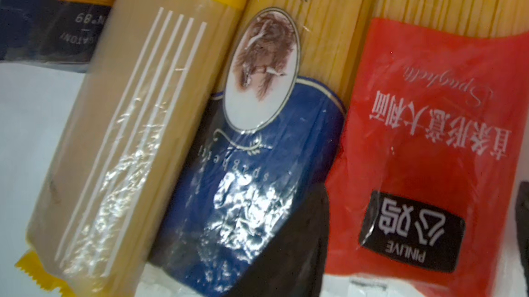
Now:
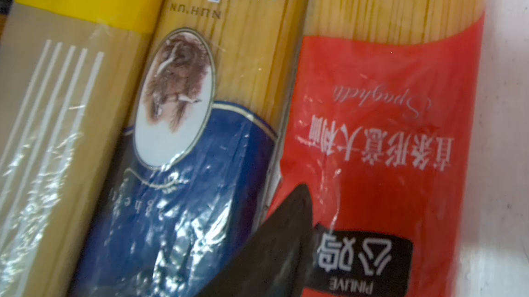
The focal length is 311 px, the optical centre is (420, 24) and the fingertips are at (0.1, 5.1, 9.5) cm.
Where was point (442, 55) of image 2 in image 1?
[506, 51]
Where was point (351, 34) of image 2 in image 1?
[421, 22]
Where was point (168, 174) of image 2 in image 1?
[253, 138]
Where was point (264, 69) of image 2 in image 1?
[343, 51]
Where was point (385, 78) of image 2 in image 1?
[452, 65]
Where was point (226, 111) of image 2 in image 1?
[307, 86]
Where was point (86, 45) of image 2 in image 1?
[193, 15]
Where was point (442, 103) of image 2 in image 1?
[504, 96]
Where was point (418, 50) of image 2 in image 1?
[484, 43]
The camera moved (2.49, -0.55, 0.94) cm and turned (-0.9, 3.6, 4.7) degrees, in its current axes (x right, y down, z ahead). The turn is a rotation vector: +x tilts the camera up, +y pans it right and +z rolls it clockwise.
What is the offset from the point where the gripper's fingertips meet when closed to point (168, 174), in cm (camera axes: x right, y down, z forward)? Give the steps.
In image 1: (253, 138)
Lens distortion: small
Without the rotation = (253, 138) rotated by (0.9, -3.6, -4.7) degrees = (238, 151)
Disparity in x = 238 - 168 = 70 px
Pixels from centre = 238 - 420 = -182 px
Depth = (focal length * move right - pixels from centre * move ahead) / disparity = (311 * 2.49 - (-182) * 0.94) / 70 = (774.39 - (-171.08)) / 70 = 945.47 / 70 = 13.5 cm
Right of the camera ≈ -11.0 cm
Down from the camera ≈ 6.1 cm
Offset = (right, down, depth) - fingertips = (-11.0, 6.1, 13.5) - (0.1, 5.1, 9.5) = (-11.1, 1.0, 4.0) cm
Between the fingers? no
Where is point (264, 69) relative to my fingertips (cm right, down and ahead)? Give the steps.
In image 1: (343, 51)
Lens distortion: small
Without the rotation = (343, 51) rotated by (0.9, -3.6, -4.7) degrees = (324, 54)
Disparity in x = 324 - 264 = 60 px
Pixels from centre = 324 - 420 = -96 px
Depth = (focal length * move right - pixels from centre * move ahead) / disparity = (311 * 2.49 - (-96) * 0.94) / 60 = (774.39 - (-90.24)) / 60 = 864.63 / 60 = 14.4 cm
Right of the camera = (x - centre x) * depth / focal length = (264 - 420) * 14.4 / 311 = -7.2 cm
Down from the camera = (y - centre y) * depth / focal length = (69 - 24) * 14.4 / 311 = 2.1 cm
Offset = (right, down, depth) - fingertips = (-7.2, 2.1, 14.4) - (0.1, 5.1, 9.5) = (-7.3, -3.0, 4.9) cm
Between the fingers? no
